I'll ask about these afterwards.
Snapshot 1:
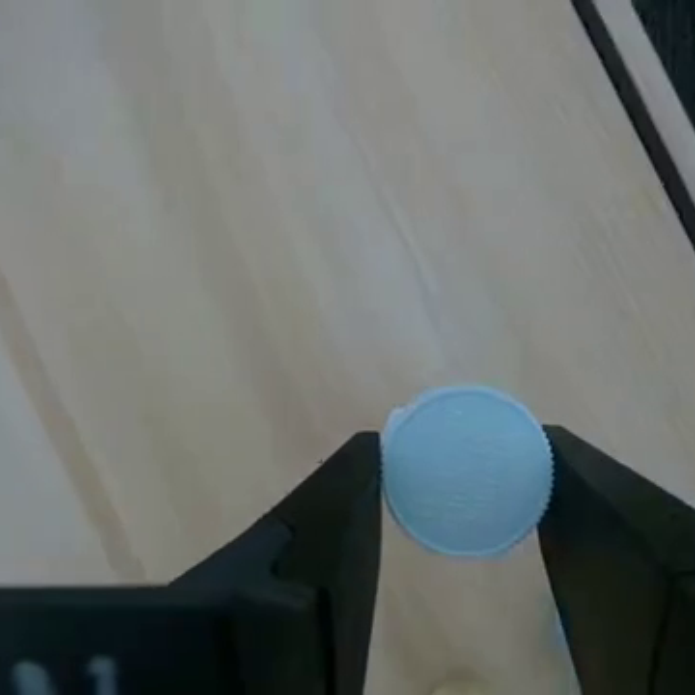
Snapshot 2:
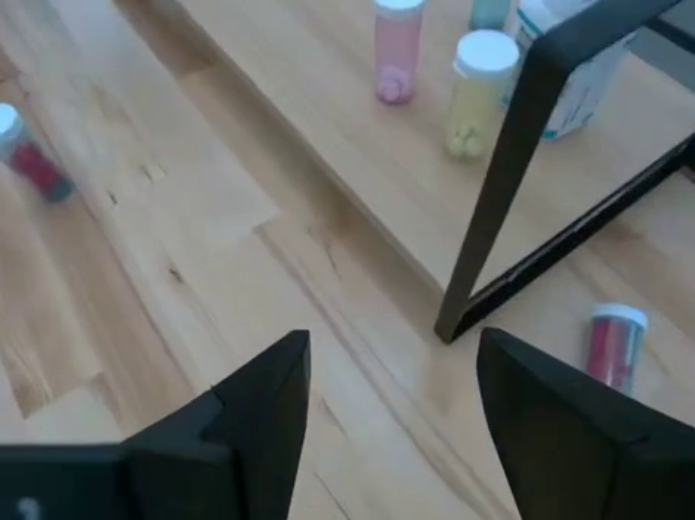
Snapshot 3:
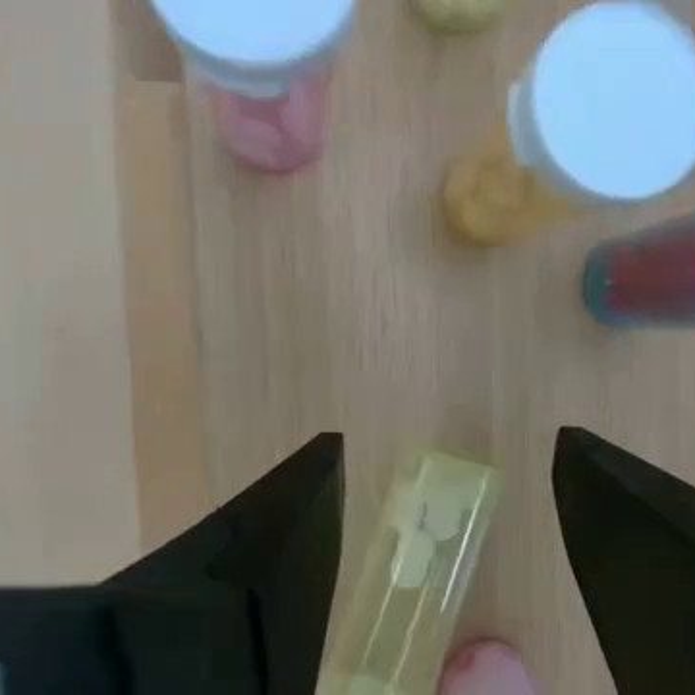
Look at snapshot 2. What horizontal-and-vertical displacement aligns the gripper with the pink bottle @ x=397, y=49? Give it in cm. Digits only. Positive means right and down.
(+1.3, -7.5)
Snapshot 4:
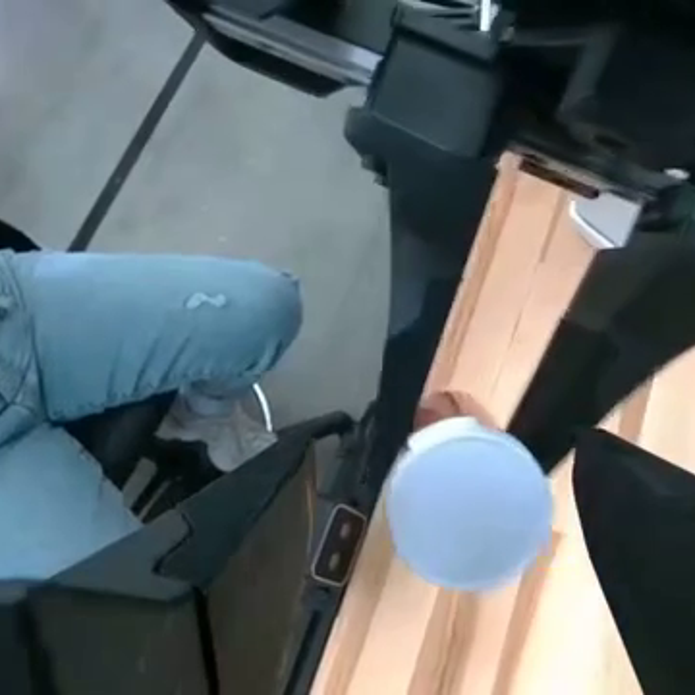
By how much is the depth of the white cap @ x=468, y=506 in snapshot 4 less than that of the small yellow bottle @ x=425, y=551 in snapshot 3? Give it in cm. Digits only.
2.7
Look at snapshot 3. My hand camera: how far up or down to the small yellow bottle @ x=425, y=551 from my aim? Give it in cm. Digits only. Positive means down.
+3.7
